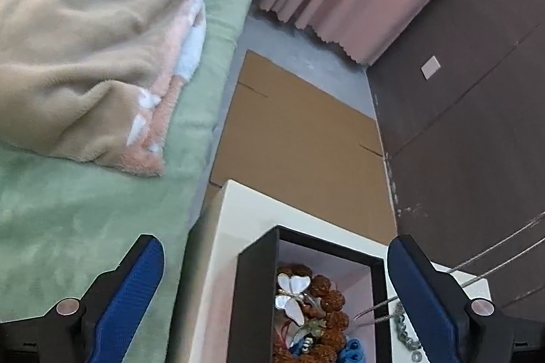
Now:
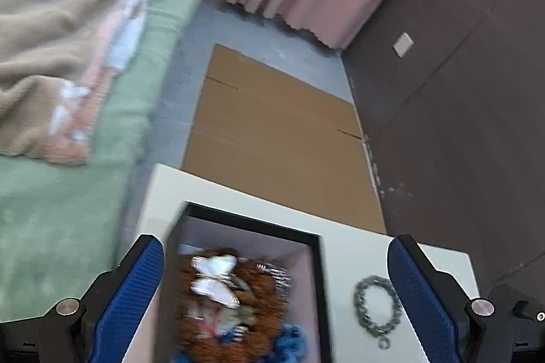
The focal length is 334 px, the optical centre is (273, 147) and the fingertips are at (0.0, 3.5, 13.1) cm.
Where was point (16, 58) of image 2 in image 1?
[89, 59]
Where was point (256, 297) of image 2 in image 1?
[325, 312]
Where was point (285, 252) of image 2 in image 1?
[348, 271]
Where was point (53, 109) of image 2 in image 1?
[132, 118]
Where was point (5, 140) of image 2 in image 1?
[75, 146]
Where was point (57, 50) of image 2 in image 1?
[129, 54]
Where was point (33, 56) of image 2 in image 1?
[107, 59]
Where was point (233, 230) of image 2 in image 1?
[310, 251]
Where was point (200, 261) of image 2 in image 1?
[283, 280]
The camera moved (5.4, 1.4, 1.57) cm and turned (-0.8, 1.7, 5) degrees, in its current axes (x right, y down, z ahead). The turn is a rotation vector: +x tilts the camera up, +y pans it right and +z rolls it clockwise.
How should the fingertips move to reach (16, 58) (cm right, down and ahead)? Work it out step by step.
In image 1: (89, 59)
Lens distortion: too large to triangulate
Depth ~ 20.6 cm
Right of the camera ~ -21.0 cm
Down from the camera ~ -7.4 cm
From the fingertips = (right, down, depth) - fingertips = (-21.0, -7.4, 20.6) - (0.0, 3.5, 13.1) = (-21.0, -10.9, 7.5) cm
Is that point where the fingertips would close? no
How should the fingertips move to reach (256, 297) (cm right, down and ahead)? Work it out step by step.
In image 1: (325, 312)
Lens distortion: too large to triangulate
Depth ~ 21.8 cm
Right of the camera ~ -1.2 cm
Down from the camera ~ 10.5 cm
From the fingertips = (right, down, depth) - fingertips = (-1.2, 10.5, 21.8) - (0.0, 3.5, 13.1) = (-1.2, 7.0, 8.7) cm
Is that point where the fingertips would close? no
